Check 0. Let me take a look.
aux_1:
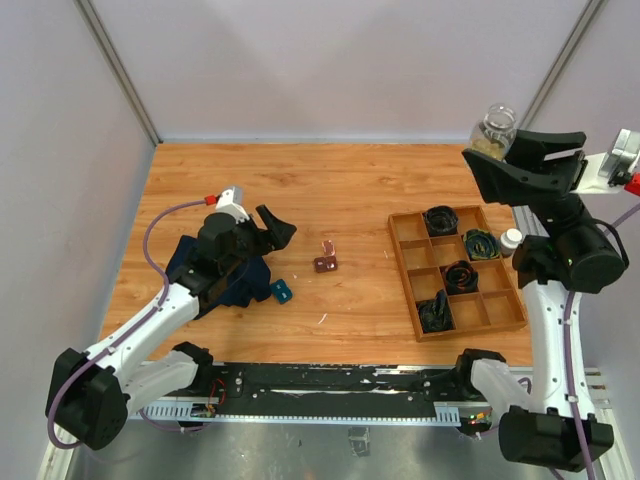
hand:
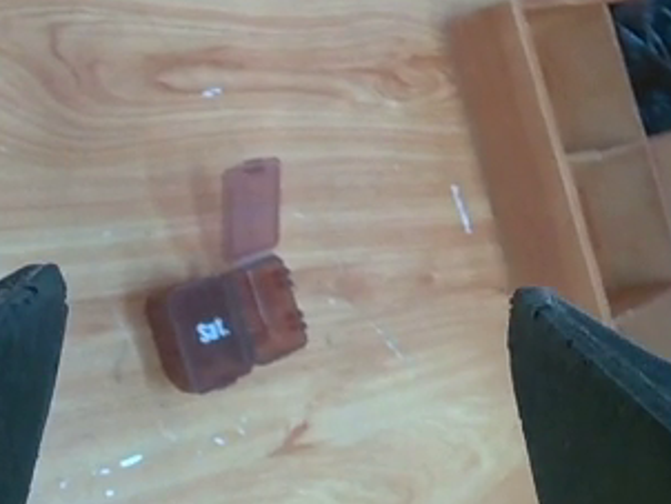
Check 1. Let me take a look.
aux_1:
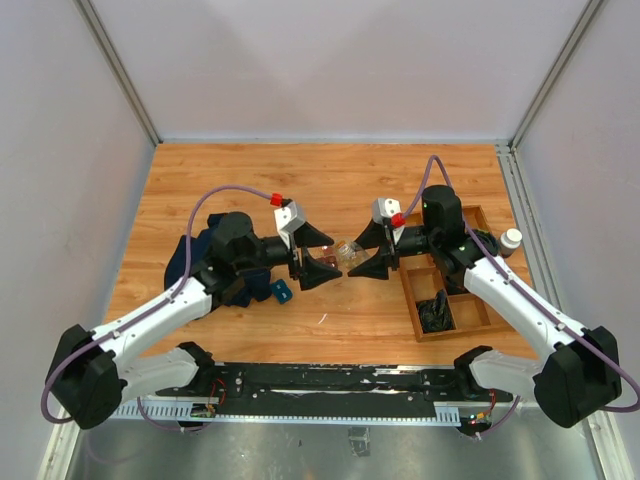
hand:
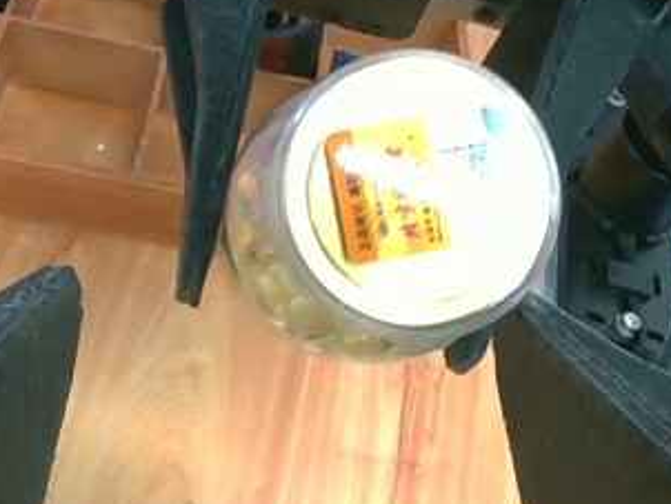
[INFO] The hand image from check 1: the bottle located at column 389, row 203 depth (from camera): 4.5 in.
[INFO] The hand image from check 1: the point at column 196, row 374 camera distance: 16.1 in.
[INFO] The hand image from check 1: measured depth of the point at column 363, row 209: 4.5 in.
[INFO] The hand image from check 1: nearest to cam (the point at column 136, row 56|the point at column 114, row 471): The point at column 114, row 471.
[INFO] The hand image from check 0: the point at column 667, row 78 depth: 19.0 in.
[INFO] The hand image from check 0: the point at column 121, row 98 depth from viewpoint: 13.1 in.
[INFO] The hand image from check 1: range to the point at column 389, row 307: 4.6 in.
